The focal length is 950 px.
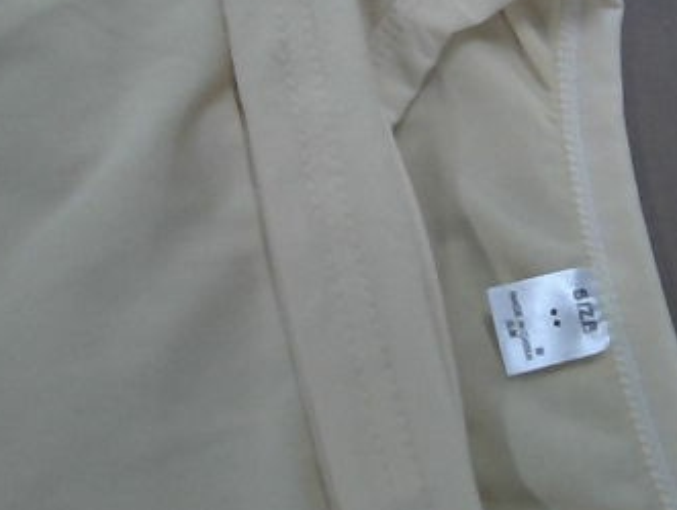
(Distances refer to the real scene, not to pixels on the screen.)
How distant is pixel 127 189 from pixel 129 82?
0.028m

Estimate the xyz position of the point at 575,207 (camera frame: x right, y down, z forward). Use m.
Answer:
(0.057, -0.011, 0.224)

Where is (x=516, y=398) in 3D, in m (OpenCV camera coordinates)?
(0.041, 0.033, 0.218)

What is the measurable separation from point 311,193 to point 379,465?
0.211 ft

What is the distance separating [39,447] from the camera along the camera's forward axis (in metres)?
0.232

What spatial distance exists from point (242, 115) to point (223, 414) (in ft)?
0.235

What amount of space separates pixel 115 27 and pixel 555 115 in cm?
11.4

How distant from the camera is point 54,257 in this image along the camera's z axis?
0.778 ft

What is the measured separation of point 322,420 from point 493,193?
0.217ft

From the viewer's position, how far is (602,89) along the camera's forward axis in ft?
0.749

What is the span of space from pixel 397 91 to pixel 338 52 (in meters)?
0.018

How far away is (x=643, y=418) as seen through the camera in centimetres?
21.6

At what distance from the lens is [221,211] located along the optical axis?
23.2 centimetres

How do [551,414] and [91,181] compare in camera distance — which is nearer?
[551,414]

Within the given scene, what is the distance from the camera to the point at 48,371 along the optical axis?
23.4cm

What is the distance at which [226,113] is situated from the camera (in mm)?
239

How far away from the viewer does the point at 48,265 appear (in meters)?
0.237

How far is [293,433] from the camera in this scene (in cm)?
22.2

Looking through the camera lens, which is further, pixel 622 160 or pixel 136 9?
pixel 136 9

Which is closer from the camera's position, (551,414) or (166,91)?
(551,414)

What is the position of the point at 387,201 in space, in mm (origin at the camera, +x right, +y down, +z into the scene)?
(12, -13, 225)
